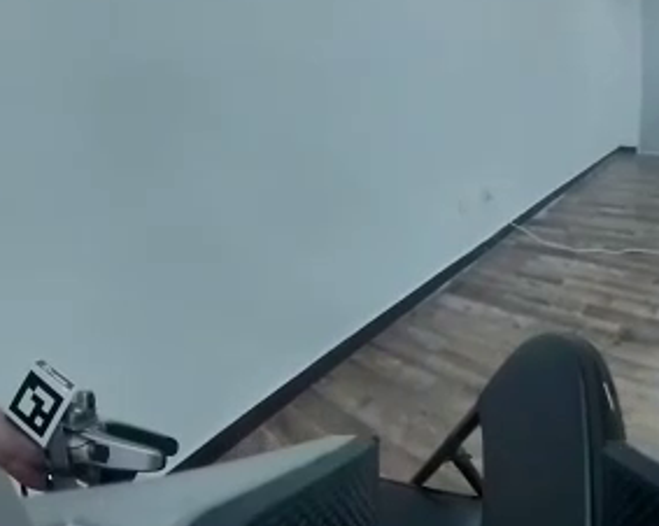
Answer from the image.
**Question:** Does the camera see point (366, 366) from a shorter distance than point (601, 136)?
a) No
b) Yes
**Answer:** b

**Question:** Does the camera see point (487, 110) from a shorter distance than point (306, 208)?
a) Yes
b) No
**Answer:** b

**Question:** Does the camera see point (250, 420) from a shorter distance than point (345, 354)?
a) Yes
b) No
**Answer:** a

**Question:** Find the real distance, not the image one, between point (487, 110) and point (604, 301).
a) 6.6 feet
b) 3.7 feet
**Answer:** b

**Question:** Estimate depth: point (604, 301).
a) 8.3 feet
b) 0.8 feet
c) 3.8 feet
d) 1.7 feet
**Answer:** c

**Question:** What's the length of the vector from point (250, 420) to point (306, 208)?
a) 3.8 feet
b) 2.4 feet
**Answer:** b

